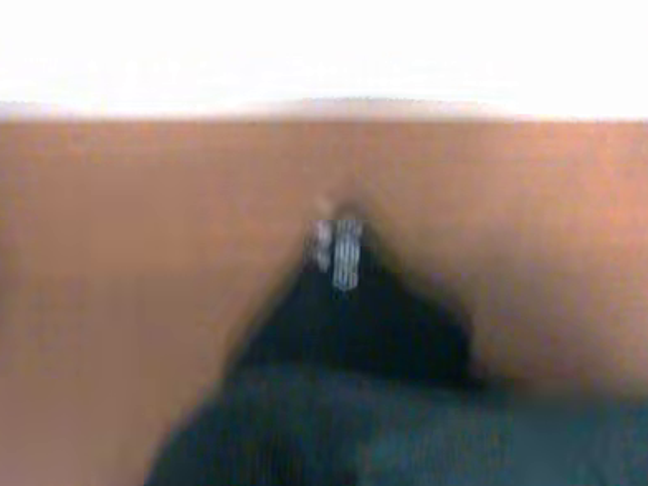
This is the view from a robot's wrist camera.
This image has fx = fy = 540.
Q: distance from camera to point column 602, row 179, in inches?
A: roughly 19.7 inches
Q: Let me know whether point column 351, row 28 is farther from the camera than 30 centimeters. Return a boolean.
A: true
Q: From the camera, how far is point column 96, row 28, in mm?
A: roughly 363 millimeters
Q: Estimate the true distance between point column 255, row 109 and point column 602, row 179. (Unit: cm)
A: roughly 32.2 centimeters
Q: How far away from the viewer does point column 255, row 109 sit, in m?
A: roughly 0.465 meters
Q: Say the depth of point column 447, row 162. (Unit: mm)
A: roughly 478 millimeters
